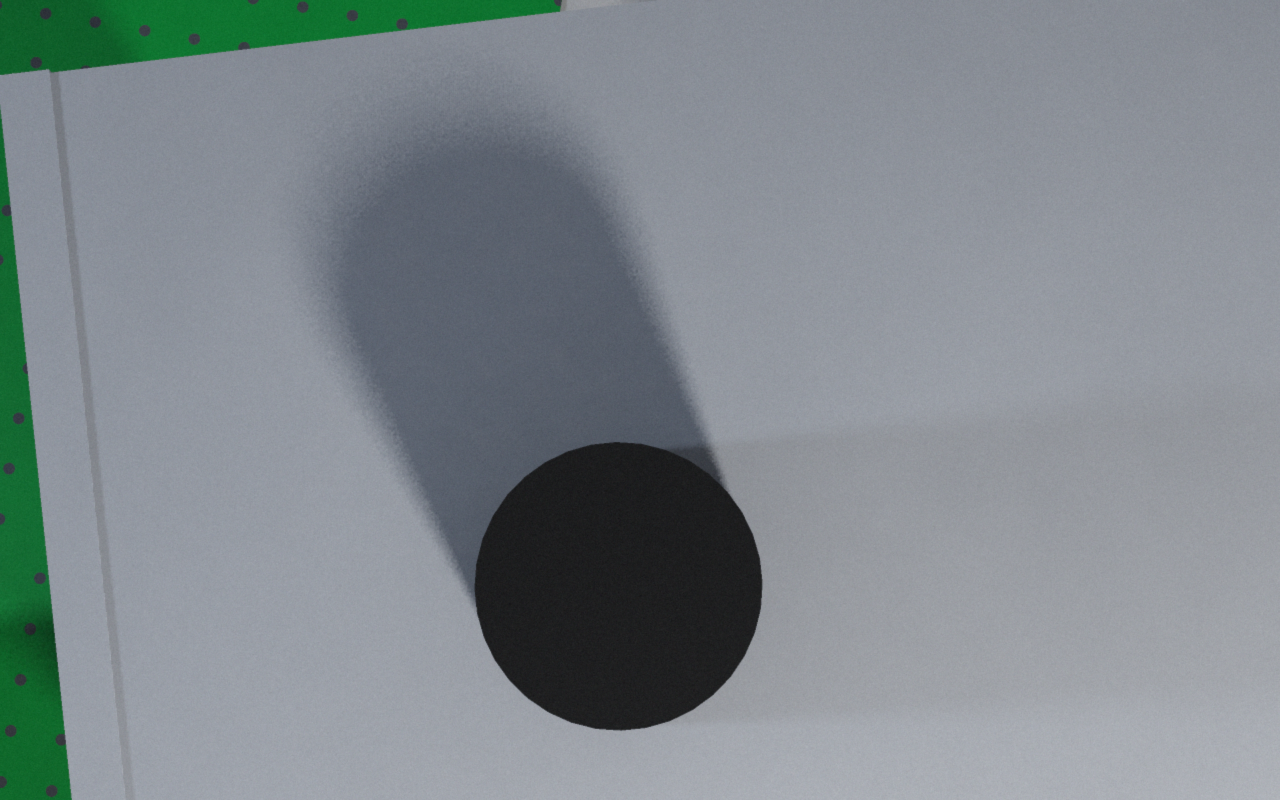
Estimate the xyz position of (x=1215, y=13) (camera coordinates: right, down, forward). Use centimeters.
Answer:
(10.0, -6.7, 51.2)

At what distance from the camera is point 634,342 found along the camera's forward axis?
50.7 centimetres

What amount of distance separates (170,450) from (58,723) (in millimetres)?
335

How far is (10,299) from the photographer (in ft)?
2.724

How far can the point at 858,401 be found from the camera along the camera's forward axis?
0.506m

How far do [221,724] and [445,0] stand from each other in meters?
0.377

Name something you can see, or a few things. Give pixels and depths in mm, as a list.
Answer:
- cylinder [618, 586]: 474 mm

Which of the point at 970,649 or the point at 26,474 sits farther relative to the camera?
the point at 26,474

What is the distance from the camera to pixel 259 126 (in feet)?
1.675

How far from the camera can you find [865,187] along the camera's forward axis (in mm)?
509

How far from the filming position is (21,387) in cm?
82.8

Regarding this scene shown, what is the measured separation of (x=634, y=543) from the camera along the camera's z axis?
0.475m

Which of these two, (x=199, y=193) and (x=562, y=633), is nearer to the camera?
(x=562, y=633)

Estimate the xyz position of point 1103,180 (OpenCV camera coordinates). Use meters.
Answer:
(0.080, -0.038, 0.509)

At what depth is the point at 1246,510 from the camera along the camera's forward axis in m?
0.504

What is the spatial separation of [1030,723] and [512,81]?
142 millimetres

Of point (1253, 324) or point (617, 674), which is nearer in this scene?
point (617, 674)

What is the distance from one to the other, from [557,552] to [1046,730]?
0.302ft
